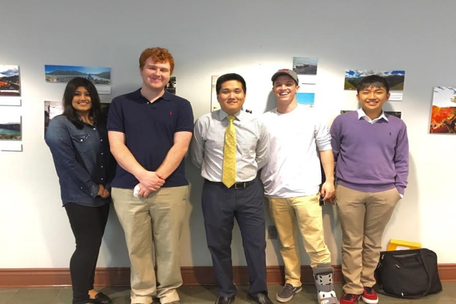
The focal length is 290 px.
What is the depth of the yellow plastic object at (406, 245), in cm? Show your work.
Edge pixels: (386, 246), (421, 244)
Real size ~ 29.5 cm
Apparent size = sqrt((421 - 386)**2 + (246 - 244)**2) = 35 px
Distance from the camera = focal length * real size / apparent size = 290 * 29.5 / 35 = 244.4 cm
